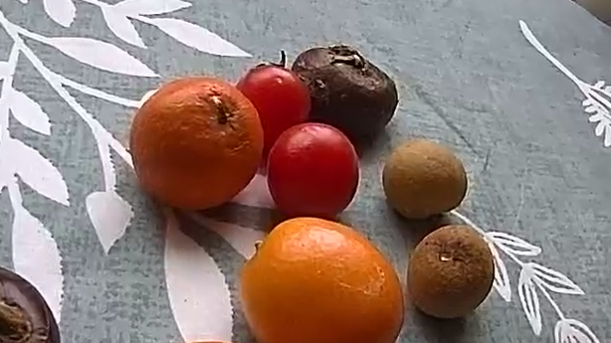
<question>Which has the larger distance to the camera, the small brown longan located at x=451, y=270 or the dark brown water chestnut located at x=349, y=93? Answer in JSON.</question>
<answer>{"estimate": "dark brown water chestnut"}</answer>
